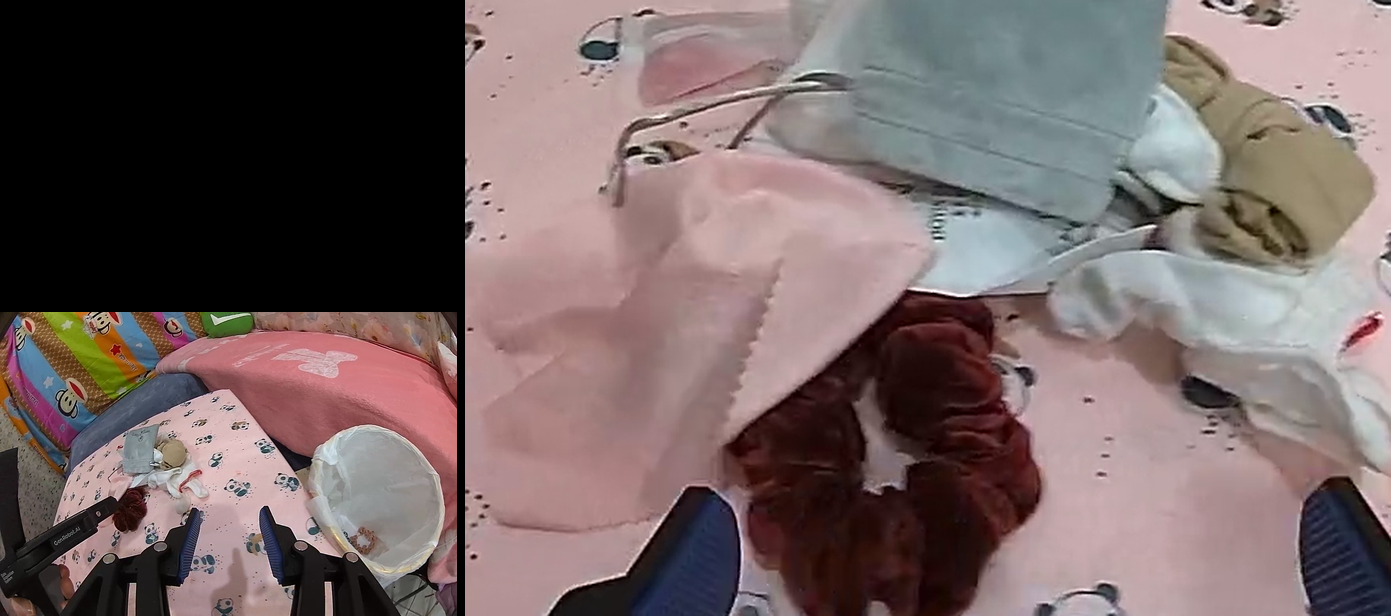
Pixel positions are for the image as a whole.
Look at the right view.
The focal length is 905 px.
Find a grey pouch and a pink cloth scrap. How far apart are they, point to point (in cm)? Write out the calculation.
Grey pouch: pixel (1018, 27), depth ≈ 22.4 cm
Pink cloth scrap: pixel (692, 307), depth ≈ 19.5 cm
Gap across the image ≈ 10.1 cm
Depth gap = 22.4 - 19.5 = 2.9 cm
Total distance = √(gap across the image² + depth gap²) = √(10.1² + 2.9²) = 10.5 cm
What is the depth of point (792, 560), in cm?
16.9
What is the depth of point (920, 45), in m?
0.219
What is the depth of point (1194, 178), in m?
0.229
